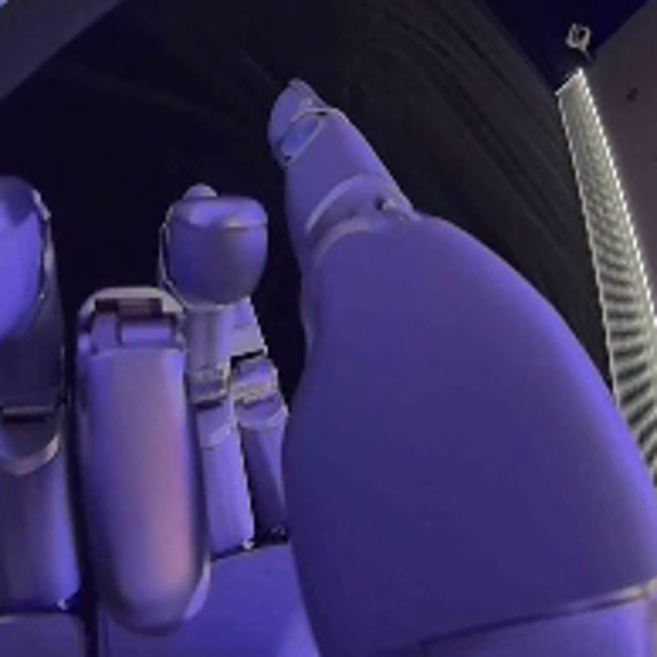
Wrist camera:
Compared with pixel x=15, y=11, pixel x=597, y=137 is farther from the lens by 2.16 meters.
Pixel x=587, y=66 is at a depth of 2.65 meters.
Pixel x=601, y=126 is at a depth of 2.40 meters.
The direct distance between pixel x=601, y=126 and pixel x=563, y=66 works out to 0.57 meters.
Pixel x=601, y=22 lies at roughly 2.42 meters from the camera.
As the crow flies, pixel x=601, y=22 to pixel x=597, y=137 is 0.71 meters.
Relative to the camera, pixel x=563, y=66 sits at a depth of 2.71 meters.
